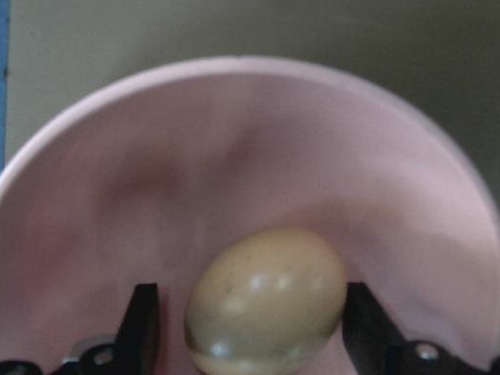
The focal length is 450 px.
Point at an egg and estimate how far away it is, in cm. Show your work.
Pixel: (266, 302)
Endpoints: (190, 301), (344, 301)
Apparent size = 344 - 190 = 154 px
Physical size: about 4.7 cm
Distance = focal length * physical size / apparent size = 450 * 4.7 / 154 = 13.7 cm
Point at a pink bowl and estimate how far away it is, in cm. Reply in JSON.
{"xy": [189, 157], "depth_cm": 14.3}
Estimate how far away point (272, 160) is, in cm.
14.4
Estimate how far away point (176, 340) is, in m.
0.151
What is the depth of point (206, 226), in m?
0.154
